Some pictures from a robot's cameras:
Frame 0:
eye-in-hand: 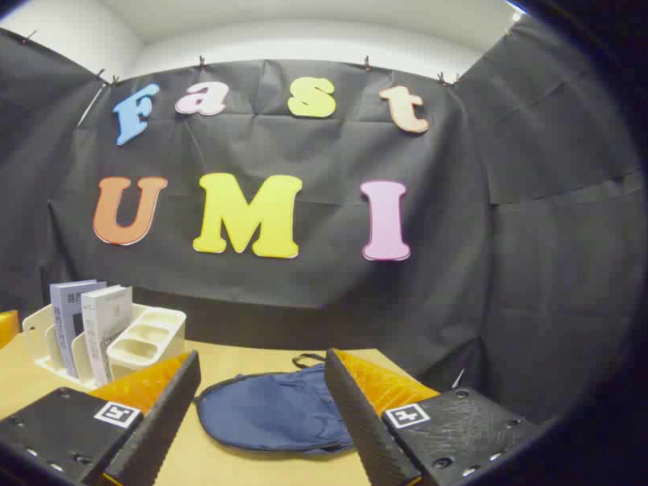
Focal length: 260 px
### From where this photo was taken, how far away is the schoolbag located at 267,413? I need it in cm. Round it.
34 cm

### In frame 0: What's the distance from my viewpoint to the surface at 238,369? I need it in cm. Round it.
59 cm

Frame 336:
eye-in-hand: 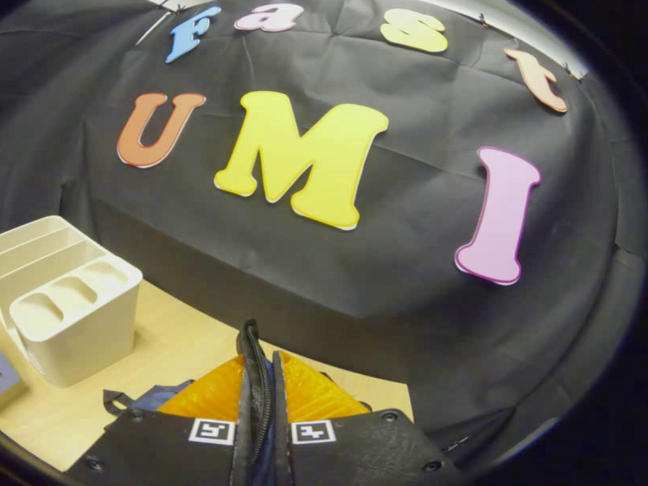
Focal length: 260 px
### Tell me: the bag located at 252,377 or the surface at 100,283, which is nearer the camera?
the bag located at 252,377

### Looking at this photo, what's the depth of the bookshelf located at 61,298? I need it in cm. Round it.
22 cm

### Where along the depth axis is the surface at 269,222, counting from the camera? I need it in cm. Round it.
56 cm

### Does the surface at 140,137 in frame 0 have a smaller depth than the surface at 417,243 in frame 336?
no

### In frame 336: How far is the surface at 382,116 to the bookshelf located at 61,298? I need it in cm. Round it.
70 cm

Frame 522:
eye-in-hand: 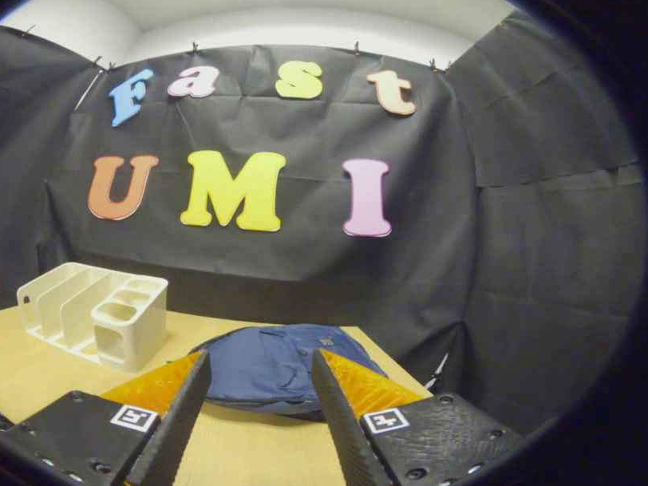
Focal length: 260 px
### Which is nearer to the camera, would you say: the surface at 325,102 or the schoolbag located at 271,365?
the schoolbag located at 271,365

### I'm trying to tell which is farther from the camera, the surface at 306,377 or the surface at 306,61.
the surface at 306,61

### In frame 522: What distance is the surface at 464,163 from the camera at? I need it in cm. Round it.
90 cm

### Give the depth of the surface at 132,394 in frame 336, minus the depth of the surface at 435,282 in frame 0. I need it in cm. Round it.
-61 cm

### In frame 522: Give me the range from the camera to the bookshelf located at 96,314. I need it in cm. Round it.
32 cm

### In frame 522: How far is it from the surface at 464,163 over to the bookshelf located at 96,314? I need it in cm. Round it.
124 cm

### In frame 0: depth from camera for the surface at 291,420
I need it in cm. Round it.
33 cm

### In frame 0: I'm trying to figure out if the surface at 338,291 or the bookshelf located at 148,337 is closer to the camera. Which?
the bookshelf located at 148,337

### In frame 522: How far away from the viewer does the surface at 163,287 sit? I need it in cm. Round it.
50 cm

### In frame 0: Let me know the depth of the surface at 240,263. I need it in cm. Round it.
80 cm

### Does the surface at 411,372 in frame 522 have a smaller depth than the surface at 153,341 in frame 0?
no

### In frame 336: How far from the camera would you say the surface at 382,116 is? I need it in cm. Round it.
51 cm

